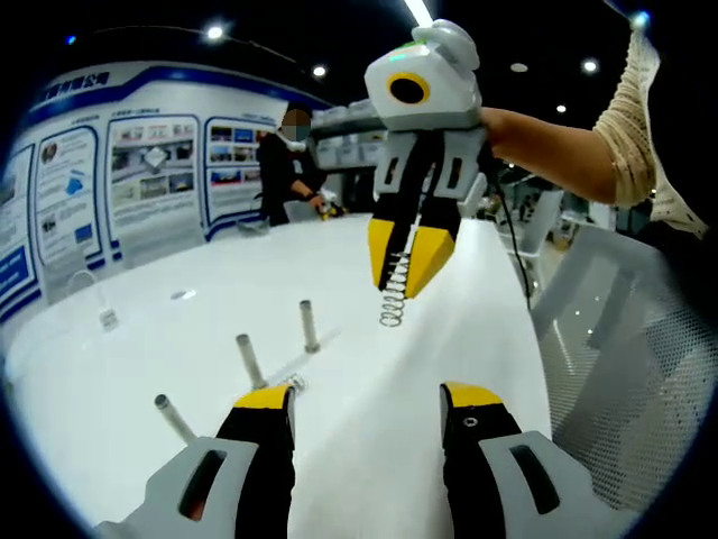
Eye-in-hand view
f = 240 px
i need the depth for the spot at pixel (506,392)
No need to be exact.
About 0.17 m.
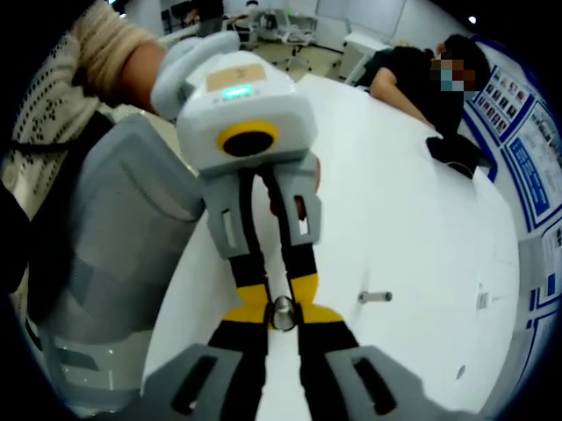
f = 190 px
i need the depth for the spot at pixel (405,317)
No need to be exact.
About 0.20 m.
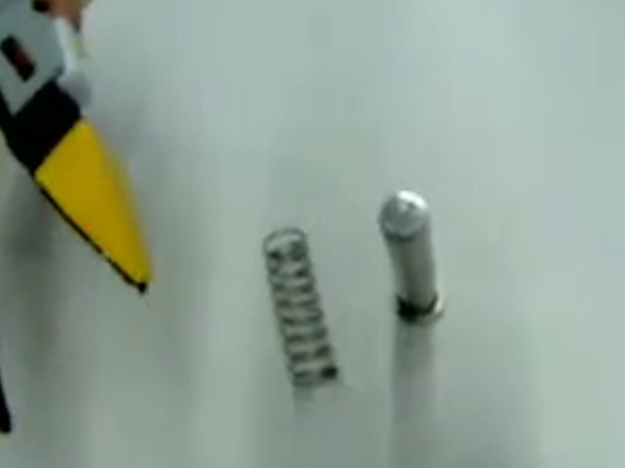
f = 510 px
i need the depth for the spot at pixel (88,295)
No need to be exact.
About 0.20 m.
